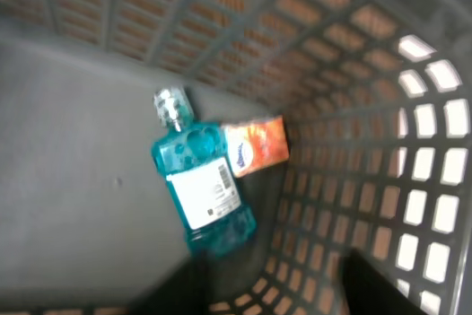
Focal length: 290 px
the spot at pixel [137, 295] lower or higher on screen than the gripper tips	lower
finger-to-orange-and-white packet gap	0.24 metres
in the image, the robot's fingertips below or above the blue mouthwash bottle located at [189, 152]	below
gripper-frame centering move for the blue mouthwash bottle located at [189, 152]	0.08 metres left and 0.05 metres down
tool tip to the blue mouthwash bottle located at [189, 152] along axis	0.19 metres
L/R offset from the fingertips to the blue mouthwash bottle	0.08 metres left
